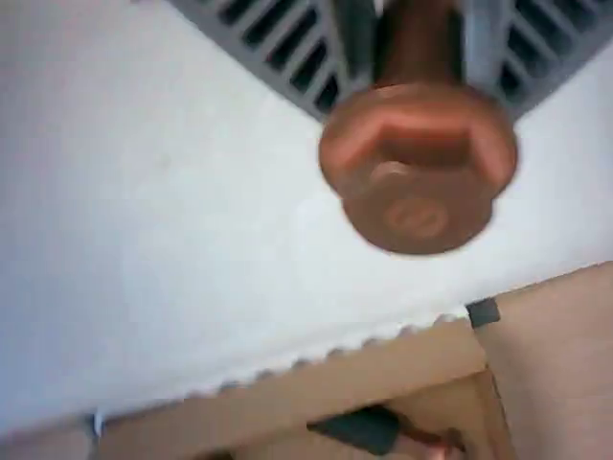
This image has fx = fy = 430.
The camera sees pixel column 20, row 247 at a depth of 348 millimetres.
The camera sees pixel column 158, row 295 at a depth of 335 millimetres.
The camera sees pixel column 198, row 199 at a depth of 354 millimetres.
The camera sees pixel column 150, row 240 at a depth of 347 millimetres.
The camera sees pixel column 191, row 122 at a depth of 372 millimetres.
The camera sees pixel column 351, row 380 at a depth of 304 millimetres.
Taking depth into account, pixel column 351, row 380 and pixel column 260, row 363 are 67 millimetres apart.
